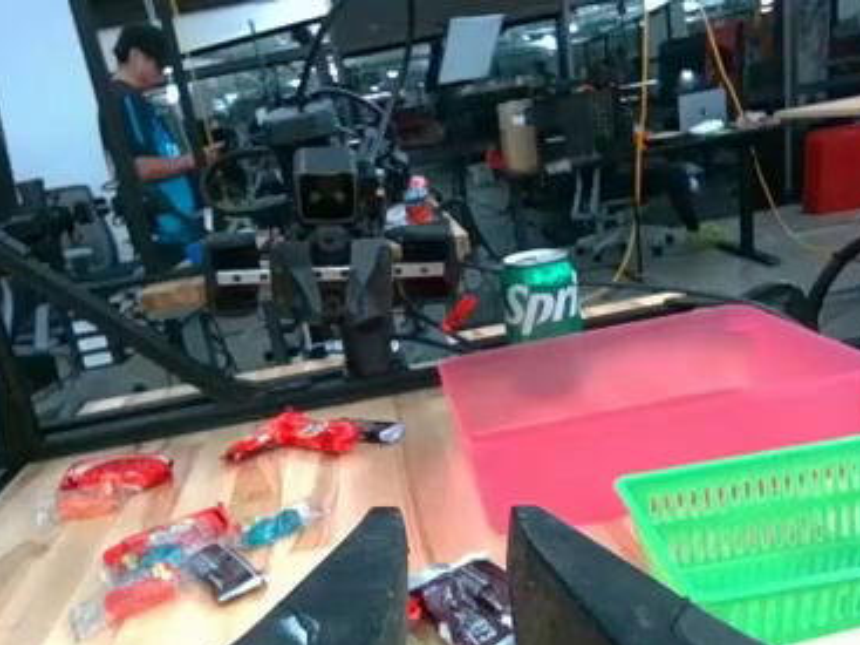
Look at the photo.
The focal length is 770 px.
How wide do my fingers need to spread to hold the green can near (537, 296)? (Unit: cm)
6.2
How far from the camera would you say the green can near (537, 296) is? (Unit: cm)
62.9
